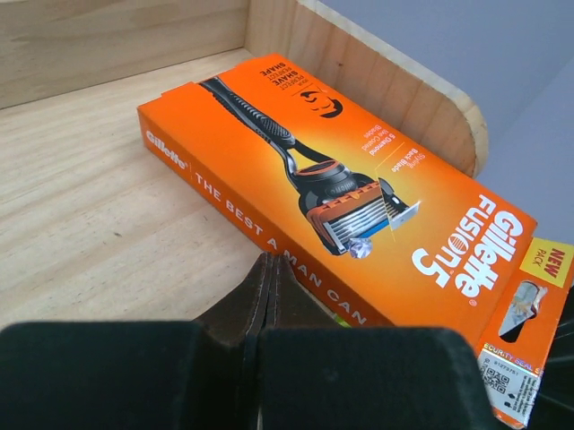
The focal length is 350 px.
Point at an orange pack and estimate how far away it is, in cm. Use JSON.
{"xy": [397, 241], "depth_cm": 14.3}
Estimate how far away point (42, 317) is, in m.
0.12
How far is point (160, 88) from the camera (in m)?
0.21
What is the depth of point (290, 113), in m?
0.18
